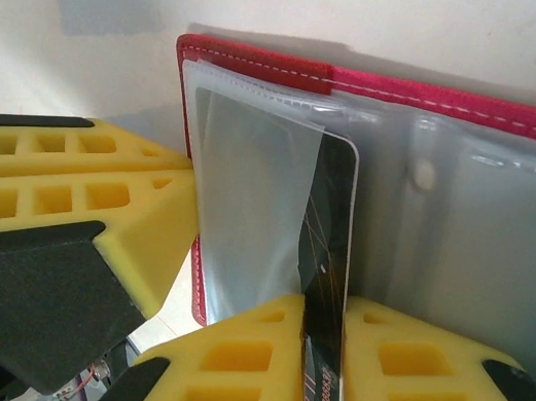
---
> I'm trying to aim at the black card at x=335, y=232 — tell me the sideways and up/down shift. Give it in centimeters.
0.2 to the right; 2.6 up
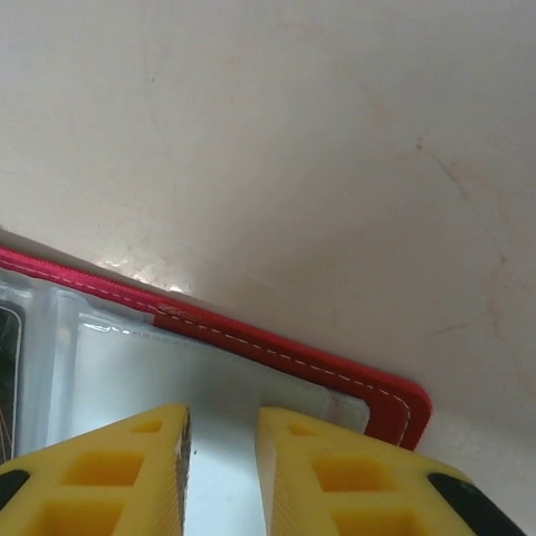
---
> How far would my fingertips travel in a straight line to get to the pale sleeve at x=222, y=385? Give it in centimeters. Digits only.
0.8
